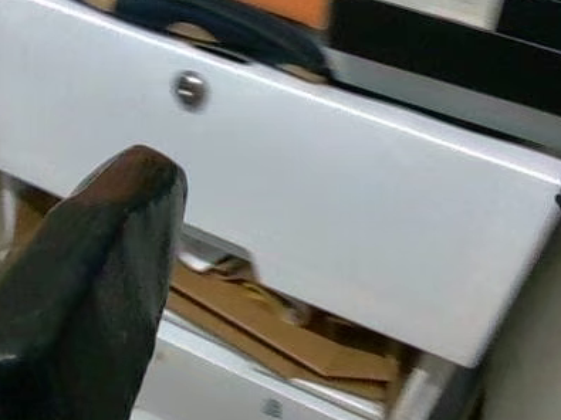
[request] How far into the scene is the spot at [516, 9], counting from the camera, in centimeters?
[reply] 22.7 cm
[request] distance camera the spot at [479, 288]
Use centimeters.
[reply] 31.6 cm
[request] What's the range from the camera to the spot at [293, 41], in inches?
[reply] 11.5 in
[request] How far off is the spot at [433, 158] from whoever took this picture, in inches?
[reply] 11.1 in
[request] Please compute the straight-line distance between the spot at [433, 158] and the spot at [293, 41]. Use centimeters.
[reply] 9.4 cm
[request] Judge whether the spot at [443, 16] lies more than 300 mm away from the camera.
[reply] Nope
